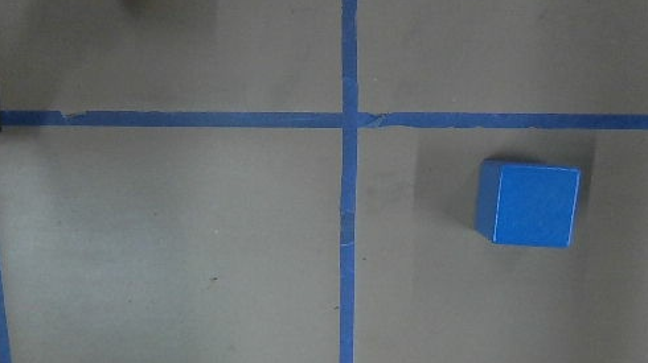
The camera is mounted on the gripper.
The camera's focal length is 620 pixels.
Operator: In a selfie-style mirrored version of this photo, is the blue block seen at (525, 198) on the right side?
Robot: no
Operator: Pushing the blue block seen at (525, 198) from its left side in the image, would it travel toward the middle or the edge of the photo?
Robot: the edge
